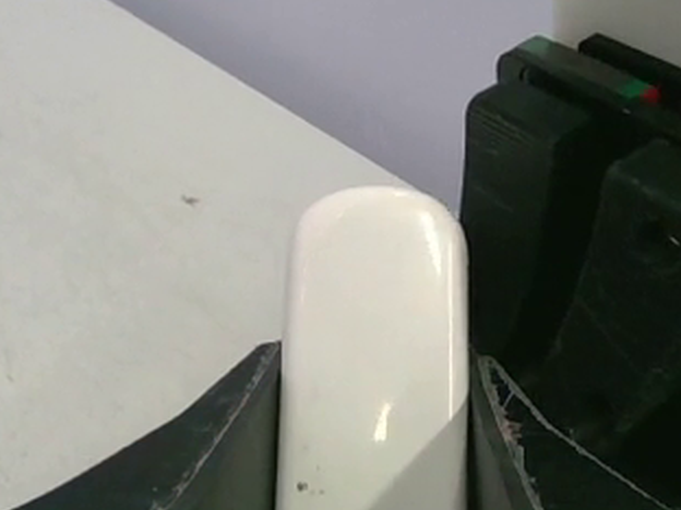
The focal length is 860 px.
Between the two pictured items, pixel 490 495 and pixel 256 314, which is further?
pixel 256 314

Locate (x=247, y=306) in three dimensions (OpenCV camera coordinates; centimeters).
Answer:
(-6.0, 3.4, 56.8)

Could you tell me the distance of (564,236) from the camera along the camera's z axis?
0.142 meters

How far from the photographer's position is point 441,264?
0.423 feet

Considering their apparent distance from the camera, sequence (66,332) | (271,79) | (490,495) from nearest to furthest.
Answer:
(490,495)
(66,332)
(271,79)

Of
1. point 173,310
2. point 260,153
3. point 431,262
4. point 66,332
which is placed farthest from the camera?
point 260,153

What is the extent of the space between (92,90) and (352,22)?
229mm

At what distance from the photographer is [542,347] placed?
0.504ft

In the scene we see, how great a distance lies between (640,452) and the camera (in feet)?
0.503

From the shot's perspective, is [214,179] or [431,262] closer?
[431,262]

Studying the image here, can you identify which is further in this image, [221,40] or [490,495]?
[221,40]

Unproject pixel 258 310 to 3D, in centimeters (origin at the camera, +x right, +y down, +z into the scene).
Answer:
(-5.3, 3.7, 56.9)

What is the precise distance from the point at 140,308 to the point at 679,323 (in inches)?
17.59

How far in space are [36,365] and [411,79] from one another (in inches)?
16.62

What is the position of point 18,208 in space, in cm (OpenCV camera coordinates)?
(-20.2, -2.9, 55.9)

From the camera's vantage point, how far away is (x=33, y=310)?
503mm

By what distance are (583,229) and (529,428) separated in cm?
5.1

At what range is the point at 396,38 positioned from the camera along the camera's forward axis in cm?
74.9

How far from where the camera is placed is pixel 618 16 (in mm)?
142

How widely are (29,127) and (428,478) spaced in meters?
0.568

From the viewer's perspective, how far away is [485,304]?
6.03 inches

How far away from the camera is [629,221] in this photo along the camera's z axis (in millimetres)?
123

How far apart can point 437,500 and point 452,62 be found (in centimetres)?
65.6
